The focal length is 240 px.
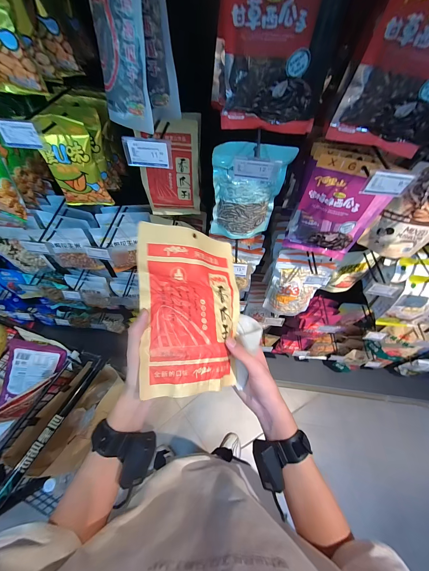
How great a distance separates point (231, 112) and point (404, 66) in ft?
0.89

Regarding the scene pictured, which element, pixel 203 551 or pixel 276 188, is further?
pixel 276 188

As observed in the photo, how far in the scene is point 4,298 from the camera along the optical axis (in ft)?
4.17

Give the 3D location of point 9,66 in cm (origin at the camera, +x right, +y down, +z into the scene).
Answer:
(-30.8, -32.9, 35.5)

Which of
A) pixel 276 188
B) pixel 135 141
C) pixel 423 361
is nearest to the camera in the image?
pixel 135 141

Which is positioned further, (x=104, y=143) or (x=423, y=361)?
(x=423, y=361)

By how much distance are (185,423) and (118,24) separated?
1.58m

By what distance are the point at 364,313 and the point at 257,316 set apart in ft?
1.46

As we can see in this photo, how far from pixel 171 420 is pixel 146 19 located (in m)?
1.59

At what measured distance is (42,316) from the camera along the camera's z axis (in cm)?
130.0

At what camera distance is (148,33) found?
0.35 m

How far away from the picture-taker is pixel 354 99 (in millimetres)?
413

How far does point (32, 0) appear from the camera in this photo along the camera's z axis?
371mm

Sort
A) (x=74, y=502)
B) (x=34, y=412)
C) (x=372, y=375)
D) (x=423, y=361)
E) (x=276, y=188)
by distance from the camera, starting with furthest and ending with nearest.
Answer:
(x=372, y=375) > (x=423, y=361) > (x=34, y=412) > (x=276, y=188) > (x=74, y=502)

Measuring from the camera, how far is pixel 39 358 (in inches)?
30.87

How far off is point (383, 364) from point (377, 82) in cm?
143.6

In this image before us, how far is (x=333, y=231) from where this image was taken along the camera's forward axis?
58.8 cm

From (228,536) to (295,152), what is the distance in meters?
0.62

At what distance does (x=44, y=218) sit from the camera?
78.3 centimetres

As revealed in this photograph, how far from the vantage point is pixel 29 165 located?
599mm

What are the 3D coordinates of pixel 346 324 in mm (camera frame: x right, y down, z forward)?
(602, 177, 1083)

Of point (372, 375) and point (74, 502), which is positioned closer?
point (74, 502)

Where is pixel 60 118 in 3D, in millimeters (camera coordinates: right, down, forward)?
(-304, -328, 466)
